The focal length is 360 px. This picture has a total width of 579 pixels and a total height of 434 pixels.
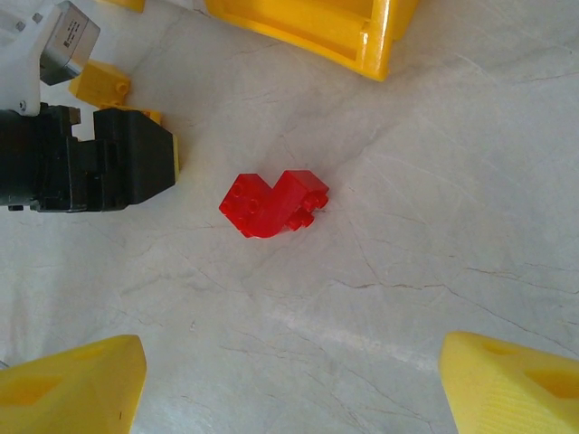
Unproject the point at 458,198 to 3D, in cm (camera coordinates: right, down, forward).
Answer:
(9.3, -1.1, 19.1)

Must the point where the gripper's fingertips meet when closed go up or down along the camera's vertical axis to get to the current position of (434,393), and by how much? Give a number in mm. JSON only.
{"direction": "down", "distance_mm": 69}

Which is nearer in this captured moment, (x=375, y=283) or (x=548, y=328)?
(x=548, y=328)

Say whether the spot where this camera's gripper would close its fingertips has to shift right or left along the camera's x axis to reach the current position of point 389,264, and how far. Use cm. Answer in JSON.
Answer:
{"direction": "right", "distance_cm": 6.1}

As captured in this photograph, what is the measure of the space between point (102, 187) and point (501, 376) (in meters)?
0.218

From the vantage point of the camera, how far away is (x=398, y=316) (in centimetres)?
21.5

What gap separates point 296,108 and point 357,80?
0.043 m

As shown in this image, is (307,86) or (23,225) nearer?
(307,86)

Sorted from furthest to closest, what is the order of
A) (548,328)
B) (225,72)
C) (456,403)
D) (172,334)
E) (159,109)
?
1. (172,334)
2. (159,109)
3. (225,72)
4. (548,328)
5. (456,403)

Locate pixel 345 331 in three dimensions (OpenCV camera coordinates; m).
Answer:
(0.039, 0.074, 0.233)

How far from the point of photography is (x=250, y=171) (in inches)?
10.05

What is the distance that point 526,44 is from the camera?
0.553 feet

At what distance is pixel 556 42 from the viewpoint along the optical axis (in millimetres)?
163

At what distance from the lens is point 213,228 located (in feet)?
0.915

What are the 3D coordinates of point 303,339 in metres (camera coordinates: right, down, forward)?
(0.013, 0.085, 0.250)

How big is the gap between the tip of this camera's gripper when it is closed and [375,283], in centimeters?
13.8

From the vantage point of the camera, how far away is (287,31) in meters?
0.192

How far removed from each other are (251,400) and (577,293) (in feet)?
0.749

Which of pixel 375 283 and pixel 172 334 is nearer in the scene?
pixel 375 283

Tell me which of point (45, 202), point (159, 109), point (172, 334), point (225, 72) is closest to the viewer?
point (45, 202)

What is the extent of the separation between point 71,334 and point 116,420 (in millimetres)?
390

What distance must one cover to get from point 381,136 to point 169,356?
0.865 ft

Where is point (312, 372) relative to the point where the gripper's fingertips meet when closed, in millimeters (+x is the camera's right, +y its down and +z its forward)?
(18, 74, 157)

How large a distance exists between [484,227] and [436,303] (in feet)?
0.166

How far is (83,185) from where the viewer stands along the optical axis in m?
0.210

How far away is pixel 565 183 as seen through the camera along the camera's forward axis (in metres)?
0.168

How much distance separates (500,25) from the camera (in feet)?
0.567
